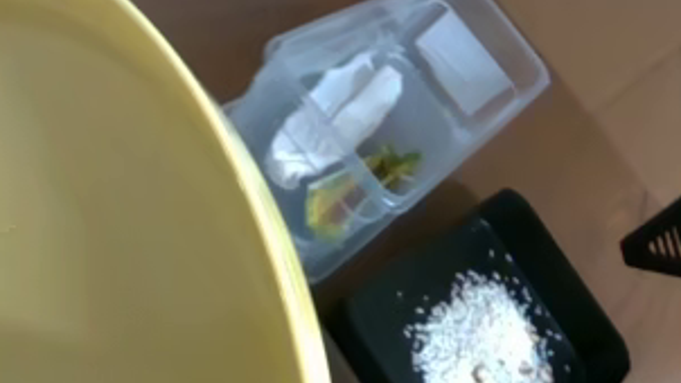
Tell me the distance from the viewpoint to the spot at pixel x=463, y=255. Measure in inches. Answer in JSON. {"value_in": 24.4}
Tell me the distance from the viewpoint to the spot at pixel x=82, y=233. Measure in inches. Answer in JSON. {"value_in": 5.9}
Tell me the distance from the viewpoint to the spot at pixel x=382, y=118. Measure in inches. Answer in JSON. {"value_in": 25.1}
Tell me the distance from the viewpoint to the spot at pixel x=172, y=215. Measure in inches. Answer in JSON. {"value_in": 5.3}
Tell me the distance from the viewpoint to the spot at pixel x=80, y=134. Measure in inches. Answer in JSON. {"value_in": 5.8}
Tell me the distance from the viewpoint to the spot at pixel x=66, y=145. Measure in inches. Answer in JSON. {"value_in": 5.9}
